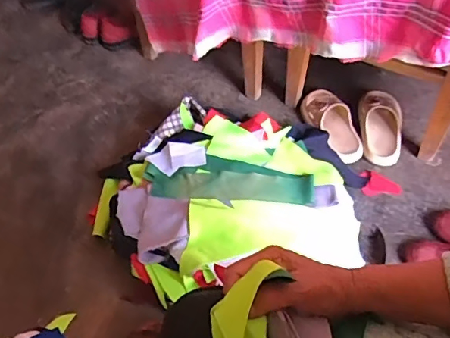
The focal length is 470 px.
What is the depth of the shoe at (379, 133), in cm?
111.2
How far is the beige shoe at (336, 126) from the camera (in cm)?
112.5
